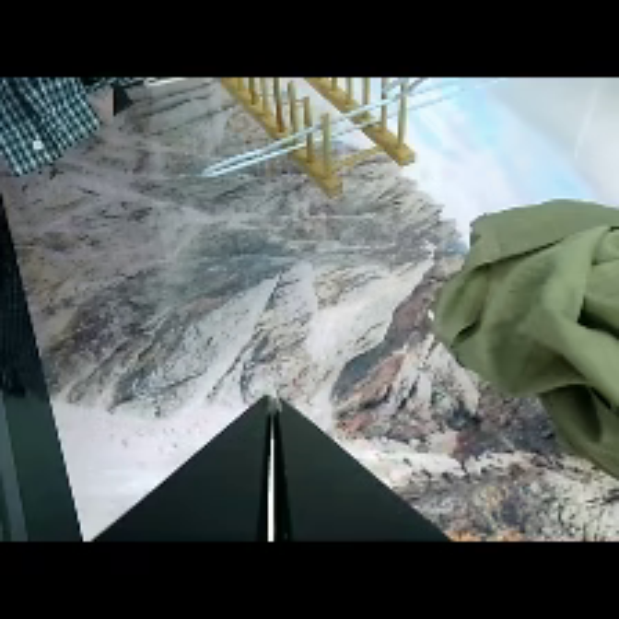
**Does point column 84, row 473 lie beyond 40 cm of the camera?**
Yes

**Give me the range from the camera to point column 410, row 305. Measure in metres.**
0.681

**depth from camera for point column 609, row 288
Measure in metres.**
0.529

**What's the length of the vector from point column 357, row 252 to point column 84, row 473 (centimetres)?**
38.9

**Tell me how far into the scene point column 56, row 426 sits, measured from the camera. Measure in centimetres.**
60.9

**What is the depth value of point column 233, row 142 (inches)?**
36.1

